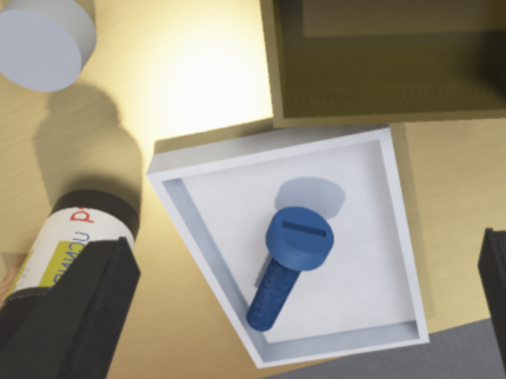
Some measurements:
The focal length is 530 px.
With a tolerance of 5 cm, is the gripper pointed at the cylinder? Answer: Nope
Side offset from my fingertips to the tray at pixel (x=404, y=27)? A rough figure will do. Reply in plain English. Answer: Estimate: 4 cm to the right.
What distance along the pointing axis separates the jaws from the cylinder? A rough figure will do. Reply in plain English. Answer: I'd say 11 cm.
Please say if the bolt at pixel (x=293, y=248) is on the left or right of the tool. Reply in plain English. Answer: I'm going with left.
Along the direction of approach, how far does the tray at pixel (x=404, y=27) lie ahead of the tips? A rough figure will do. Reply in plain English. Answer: Looks like 14 cm.
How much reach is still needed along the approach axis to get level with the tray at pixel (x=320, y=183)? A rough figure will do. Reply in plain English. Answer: Roughly 13 cm.
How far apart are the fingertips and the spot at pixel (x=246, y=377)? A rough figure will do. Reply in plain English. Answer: Something like 35 cm.
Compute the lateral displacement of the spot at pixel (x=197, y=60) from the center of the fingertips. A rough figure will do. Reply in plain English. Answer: I'd say 6 cm to the left.
